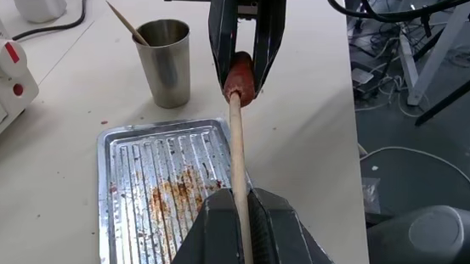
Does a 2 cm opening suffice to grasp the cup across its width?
no
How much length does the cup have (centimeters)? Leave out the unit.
9.6
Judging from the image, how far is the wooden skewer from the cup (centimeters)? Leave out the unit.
27.8
